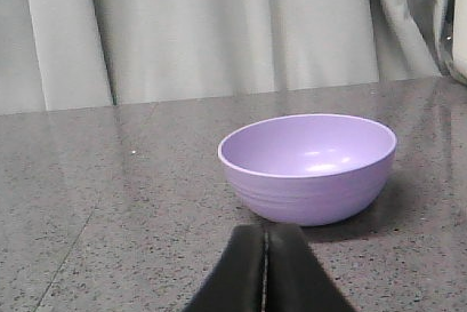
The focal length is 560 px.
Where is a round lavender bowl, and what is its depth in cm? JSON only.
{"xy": [308, 166], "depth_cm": 48.3}
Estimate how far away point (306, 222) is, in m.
0.392
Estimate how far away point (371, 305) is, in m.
0.318
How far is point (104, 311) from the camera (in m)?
0.334
